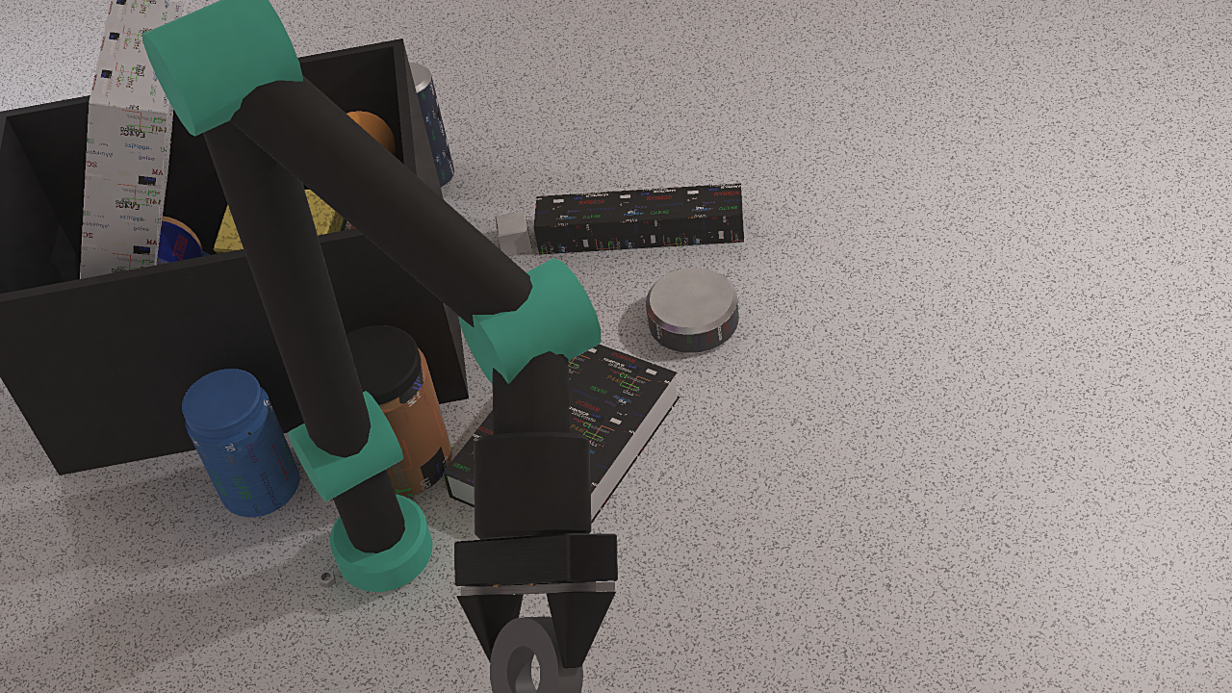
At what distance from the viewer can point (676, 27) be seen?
178.9 centimetres

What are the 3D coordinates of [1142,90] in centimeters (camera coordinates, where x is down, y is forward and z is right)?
(-26.6, 162.9, 54.8)

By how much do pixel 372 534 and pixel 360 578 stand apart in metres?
0.045

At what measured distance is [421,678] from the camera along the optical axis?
1246mm

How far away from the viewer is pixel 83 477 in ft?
4.680

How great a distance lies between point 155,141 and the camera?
1.244 meters

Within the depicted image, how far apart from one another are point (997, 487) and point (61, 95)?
1171mm

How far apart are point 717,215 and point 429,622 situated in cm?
49.2

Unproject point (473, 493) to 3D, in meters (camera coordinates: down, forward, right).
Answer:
(0.126, 1.341, -0.122)

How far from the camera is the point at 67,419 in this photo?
1.380 m

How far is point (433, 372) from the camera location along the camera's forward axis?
1408 millimetres

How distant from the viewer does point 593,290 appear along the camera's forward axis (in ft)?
4.982

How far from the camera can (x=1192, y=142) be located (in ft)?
5.143

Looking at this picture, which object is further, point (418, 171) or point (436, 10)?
point (436, 10)

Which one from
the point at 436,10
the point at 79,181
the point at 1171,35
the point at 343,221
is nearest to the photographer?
the point at 343,221

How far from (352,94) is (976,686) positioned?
0.778 m

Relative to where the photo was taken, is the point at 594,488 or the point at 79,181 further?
the point at 79,181
